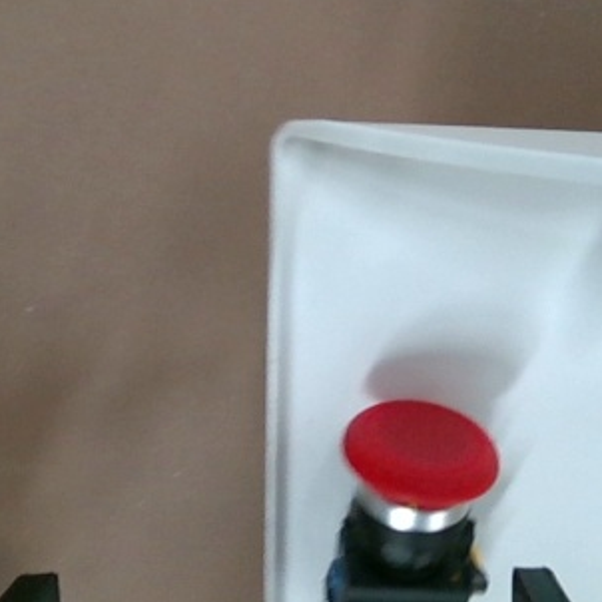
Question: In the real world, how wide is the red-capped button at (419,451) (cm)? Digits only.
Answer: 3.6

